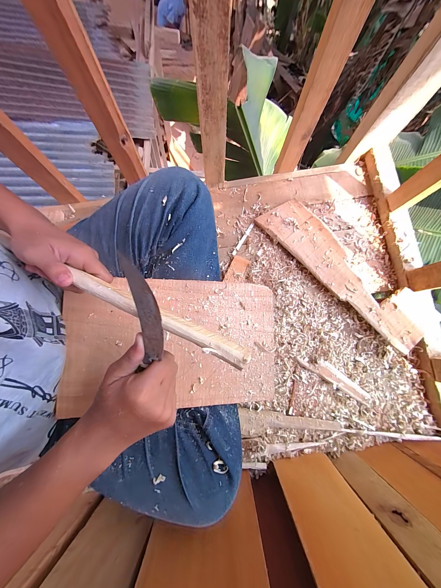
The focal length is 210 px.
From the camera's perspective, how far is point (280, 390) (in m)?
0.488

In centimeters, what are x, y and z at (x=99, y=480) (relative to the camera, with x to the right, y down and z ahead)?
(-17.9, 27.5, 31.1)

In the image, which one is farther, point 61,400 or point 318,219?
point 318,219

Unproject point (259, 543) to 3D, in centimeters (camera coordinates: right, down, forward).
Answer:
(5.5, 34.9, 29.6)

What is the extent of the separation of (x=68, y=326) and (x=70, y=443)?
0.526 ft

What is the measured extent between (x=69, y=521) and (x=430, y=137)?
6.496 feet

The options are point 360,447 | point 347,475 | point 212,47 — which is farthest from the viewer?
point 360,447

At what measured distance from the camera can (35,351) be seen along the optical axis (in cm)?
24.2

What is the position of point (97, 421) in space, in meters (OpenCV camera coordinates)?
(-0.118, 0.123, 0.203)

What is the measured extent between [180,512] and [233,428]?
0.410 feet

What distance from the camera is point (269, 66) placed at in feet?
2.422

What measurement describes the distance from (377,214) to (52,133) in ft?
7.212

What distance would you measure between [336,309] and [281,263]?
17.8cm

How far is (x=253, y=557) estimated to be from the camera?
0.914ft

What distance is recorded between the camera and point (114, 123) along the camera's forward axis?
1.317 feet

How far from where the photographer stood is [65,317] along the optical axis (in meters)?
0.305

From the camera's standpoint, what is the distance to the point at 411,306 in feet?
1.588

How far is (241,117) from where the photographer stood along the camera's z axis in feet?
2.165

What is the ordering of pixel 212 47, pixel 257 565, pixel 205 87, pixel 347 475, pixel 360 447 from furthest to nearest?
1. pixel 360 447
2. pixel 347 475
3. pixel 205 87
4. pixel 212 47
5. pixel 257 565

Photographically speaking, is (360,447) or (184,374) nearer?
(184,374)

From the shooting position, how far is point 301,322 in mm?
523

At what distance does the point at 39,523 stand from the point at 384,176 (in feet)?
3.111

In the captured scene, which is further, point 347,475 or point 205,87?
point 347,475
